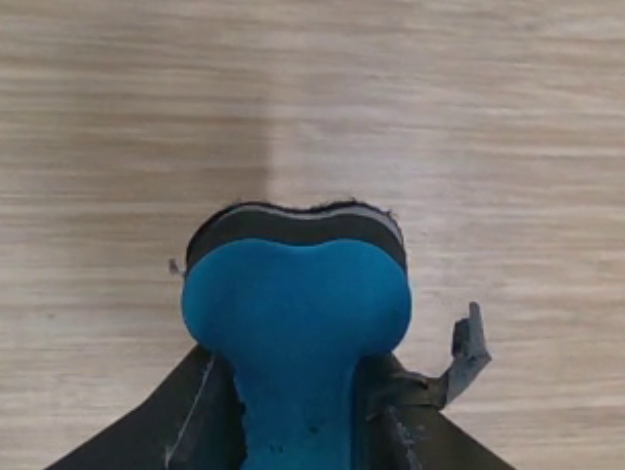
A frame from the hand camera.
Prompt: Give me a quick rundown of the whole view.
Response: A blue, rounded two-lobed part sticks up from the bottom edge, with dark grey and black layers behind its top. Dark pieces flank it on both sides, and a torn grey strip juts out to the right. Behind it is a light wood-look surface with nothing else on it.

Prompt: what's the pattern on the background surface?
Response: Streaky horizontal wood grain

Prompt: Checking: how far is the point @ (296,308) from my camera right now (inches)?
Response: 4.8

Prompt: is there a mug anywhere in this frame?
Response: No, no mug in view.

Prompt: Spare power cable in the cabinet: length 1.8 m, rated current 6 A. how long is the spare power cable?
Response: The spare power cable is 1.8 m long.

